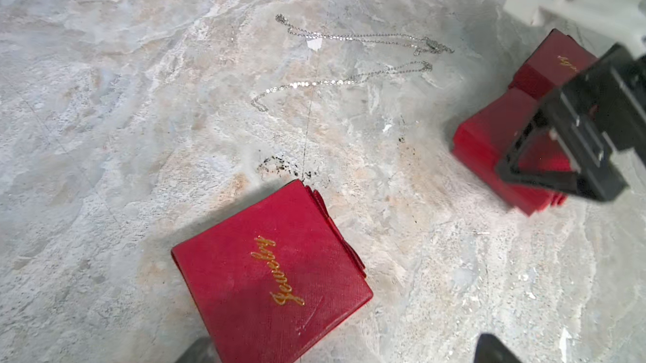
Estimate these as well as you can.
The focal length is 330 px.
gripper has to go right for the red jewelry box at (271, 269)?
Nope.
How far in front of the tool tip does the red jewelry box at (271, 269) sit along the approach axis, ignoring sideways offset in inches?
3.1 in.
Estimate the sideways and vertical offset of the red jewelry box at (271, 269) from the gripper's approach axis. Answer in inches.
Left 1.7 in; down 1.9 in.
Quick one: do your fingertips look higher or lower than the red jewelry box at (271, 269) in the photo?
Lower.
